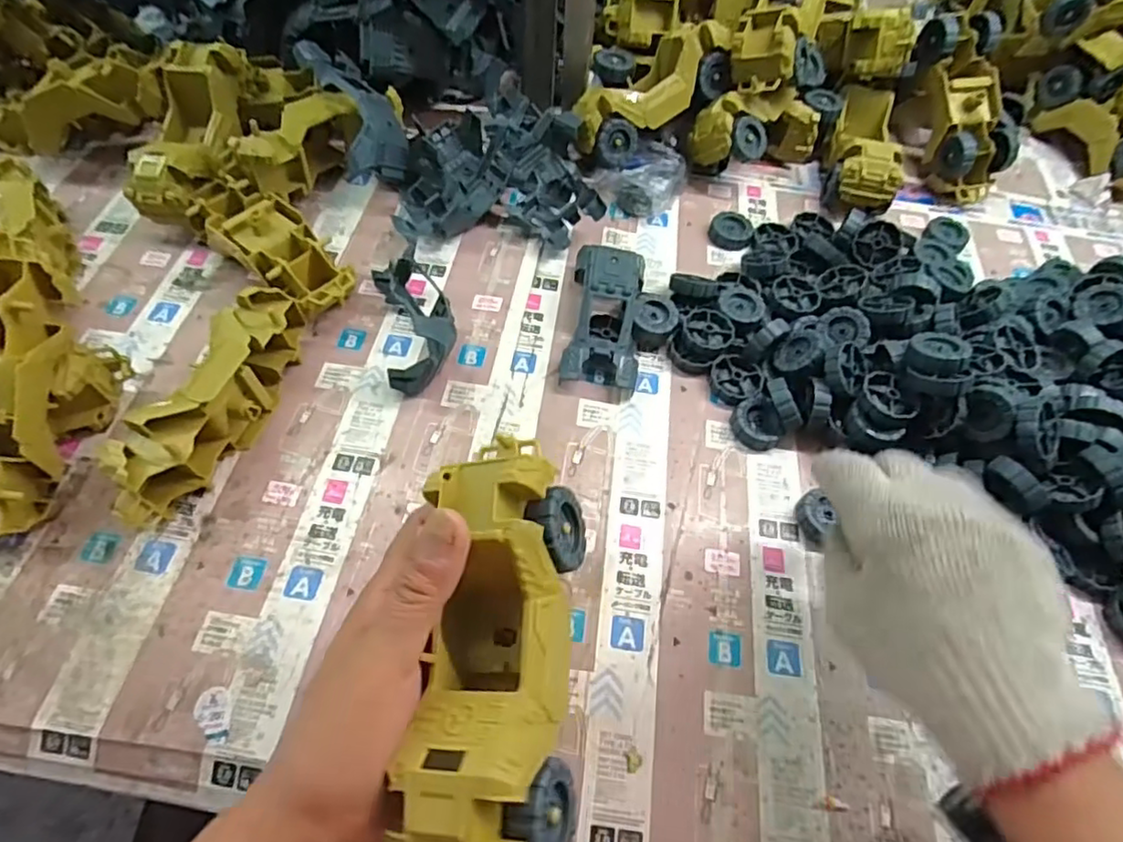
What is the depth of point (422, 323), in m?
0.448
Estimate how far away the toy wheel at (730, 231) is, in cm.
57.7
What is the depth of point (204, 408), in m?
0.398
